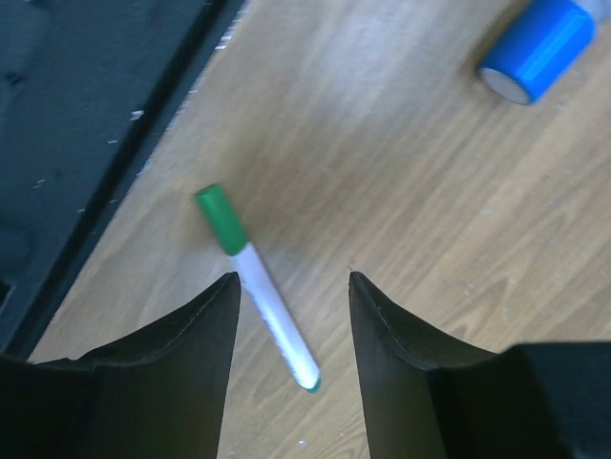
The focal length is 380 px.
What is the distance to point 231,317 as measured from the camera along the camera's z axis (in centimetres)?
13.3

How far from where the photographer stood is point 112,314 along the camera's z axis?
0.178 metres

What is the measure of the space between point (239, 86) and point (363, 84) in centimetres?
5.2

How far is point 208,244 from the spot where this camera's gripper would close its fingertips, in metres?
0.048

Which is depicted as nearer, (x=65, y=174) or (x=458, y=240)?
(x=65, y=174)

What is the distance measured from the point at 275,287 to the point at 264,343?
3.5 centimetres

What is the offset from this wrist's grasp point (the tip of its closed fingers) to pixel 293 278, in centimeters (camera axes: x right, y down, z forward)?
(-0.1, 0.4, 3.7)

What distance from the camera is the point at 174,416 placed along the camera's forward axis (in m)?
0.076

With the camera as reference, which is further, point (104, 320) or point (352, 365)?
point (352, 365)

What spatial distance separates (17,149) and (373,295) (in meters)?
0.147

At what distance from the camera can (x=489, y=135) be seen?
0.175 m

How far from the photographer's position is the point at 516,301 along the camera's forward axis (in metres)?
0.215

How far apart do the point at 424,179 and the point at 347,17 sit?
0.256 feet

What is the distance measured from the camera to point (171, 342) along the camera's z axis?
0.081 m

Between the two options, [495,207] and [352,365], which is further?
[352,365]

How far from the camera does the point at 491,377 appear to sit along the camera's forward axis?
4.1 cm

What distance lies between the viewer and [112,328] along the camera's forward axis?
180 millimetres

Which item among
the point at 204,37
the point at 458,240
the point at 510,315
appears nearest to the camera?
the point at 204,37

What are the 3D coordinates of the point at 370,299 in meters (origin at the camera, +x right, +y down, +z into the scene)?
(0.018, 0.020, 0.109)

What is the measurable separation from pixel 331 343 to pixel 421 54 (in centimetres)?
14.8

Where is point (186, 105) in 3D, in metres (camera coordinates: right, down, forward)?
(-0.049, -0.050, 0.150)

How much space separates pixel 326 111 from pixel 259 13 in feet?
0.148

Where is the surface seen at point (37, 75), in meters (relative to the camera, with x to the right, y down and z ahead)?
(-0.101, -0.058, 0.138)

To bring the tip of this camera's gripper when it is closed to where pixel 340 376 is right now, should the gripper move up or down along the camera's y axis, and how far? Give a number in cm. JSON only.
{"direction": "down", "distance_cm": 6.3}

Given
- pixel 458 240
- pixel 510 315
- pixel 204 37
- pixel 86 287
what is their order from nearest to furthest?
pixel 204 37, pixel 86 287, pixel 458 240, pixel 510 315

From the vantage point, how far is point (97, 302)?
6.87 inches

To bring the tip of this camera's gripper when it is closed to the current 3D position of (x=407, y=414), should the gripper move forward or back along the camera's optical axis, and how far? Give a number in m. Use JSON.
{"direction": "back", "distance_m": 0.085}
